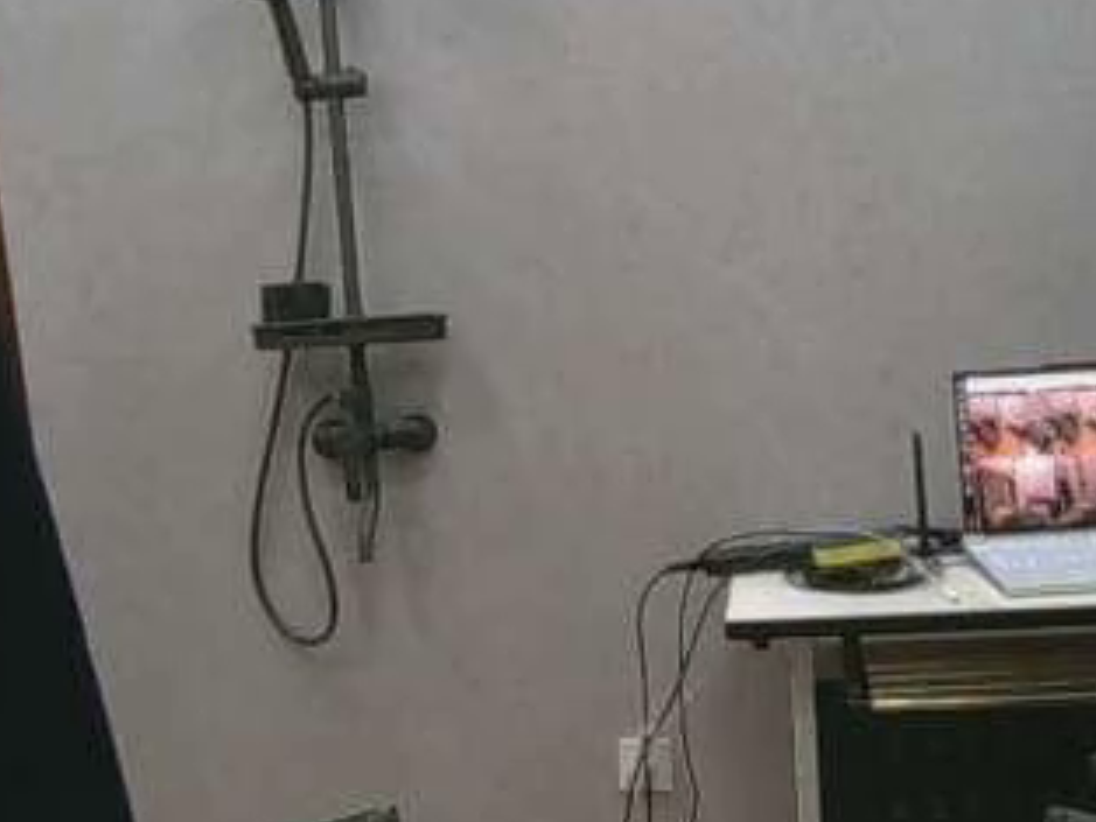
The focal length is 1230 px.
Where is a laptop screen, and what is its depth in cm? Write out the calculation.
Position in the image: (1080, 445)
Endpoints: (1077, 367), (1088, 527)
Apparent span = sqrt((1088 - 1077)^2 + (527 - 367)^2) = 160 px
Physical span: about 21.9 cm
Distance from the camera = focal length * physical span / apparent span = 1230 * 21.9 / 160 = 168.4 cm
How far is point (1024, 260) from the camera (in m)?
1.807
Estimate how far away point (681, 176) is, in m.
1.816
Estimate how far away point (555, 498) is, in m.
1.886
